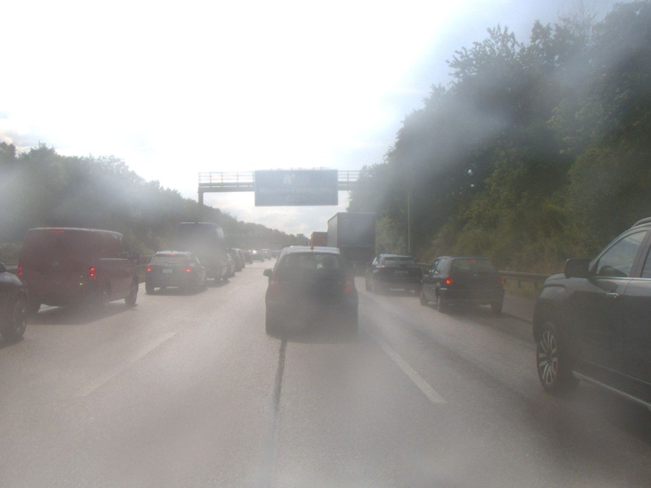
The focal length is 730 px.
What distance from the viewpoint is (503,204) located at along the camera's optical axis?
189 ft

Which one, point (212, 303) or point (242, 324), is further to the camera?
point (212, 303)

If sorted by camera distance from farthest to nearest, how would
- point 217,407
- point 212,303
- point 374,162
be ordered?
point 374,162
point 212,303
point 217,407

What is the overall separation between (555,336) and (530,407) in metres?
1.00

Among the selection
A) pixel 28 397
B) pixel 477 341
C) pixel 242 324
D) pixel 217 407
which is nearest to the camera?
pixel 217 407

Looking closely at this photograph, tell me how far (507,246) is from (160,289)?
2562cm

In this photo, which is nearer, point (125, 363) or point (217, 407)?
point (217, 407)

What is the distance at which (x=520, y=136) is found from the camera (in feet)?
149

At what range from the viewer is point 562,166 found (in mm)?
43223

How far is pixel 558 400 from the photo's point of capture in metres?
7.73

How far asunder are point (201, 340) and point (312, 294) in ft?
7.16

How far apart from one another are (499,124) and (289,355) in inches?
1604

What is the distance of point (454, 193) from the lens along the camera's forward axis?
71.3m

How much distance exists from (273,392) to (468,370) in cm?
287

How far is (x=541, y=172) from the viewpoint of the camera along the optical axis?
42.5 metres

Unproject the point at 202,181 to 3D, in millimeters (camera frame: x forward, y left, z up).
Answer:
(70462, 11867, 5773)

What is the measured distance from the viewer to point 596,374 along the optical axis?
7.33m

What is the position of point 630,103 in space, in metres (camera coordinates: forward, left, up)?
(27.21, -11.21, 4.93)

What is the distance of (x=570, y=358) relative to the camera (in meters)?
7.65

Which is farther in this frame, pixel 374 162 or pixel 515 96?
pixel 374 162

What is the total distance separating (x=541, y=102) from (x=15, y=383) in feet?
133

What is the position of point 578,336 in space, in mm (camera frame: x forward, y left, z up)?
(7482, -2560, -893)

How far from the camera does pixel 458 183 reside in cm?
7045
